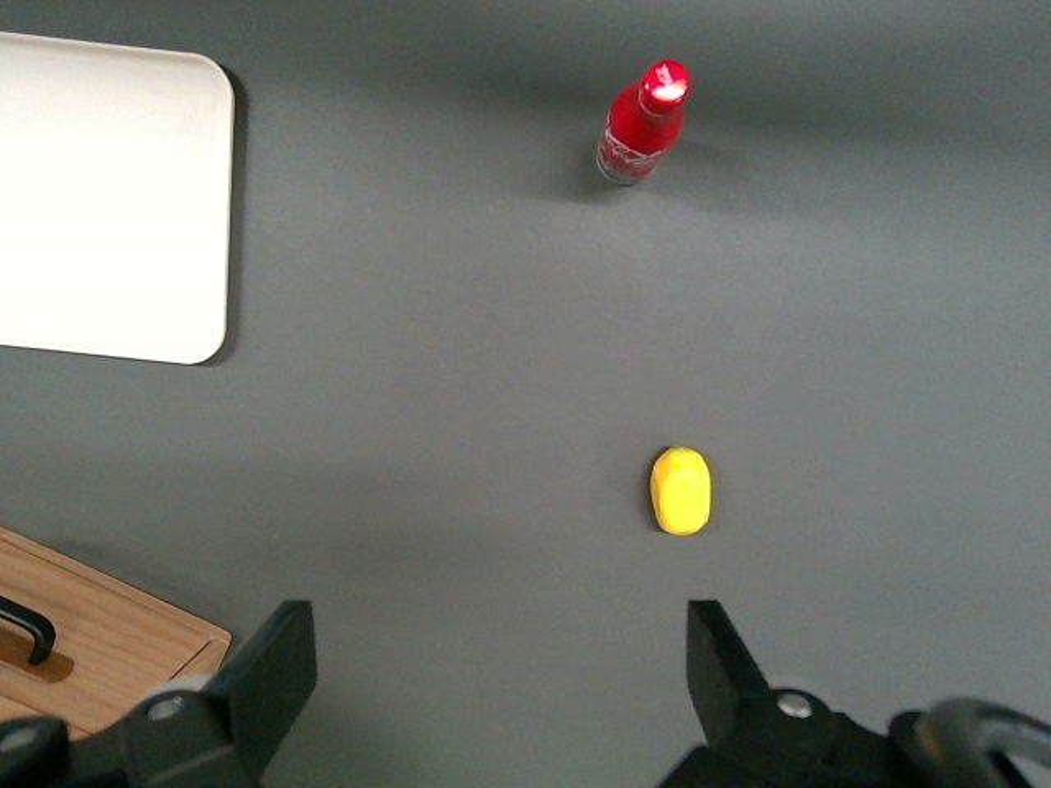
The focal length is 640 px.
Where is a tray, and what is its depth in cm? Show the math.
Location: (107, 197)
Endpoints: (108, 354), (118, 46)
Apparent size = sqrt((118 - 108)**2 + (354 - 46)**2) = 308 px
Real size ~ 26.9 cm
Distance = focal length * real size / apparent size = 640 * 26.9 / 308 = 55.9 cm
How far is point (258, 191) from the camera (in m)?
0.558
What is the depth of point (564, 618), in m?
0.613
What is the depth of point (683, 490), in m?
0.551
